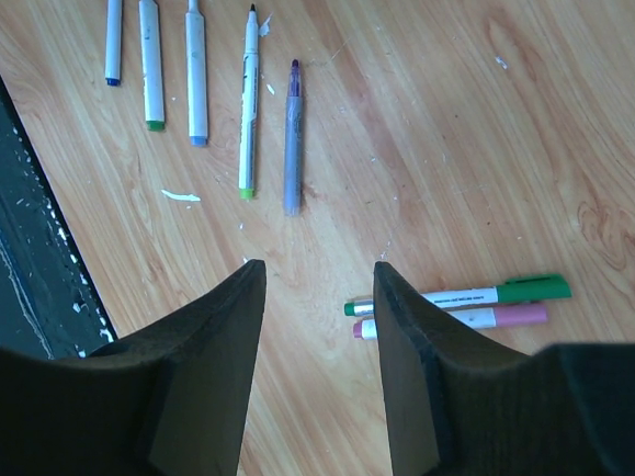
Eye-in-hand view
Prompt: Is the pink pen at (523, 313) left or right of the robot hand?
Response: right

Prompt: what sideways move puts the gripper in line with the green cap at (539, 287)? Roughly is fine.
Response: right by 5 inches

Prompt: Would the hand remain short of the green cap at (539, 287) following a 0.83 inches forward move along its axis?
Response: yep

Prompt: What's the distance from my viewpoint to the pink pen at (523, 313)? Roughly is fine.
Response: ~10 inches

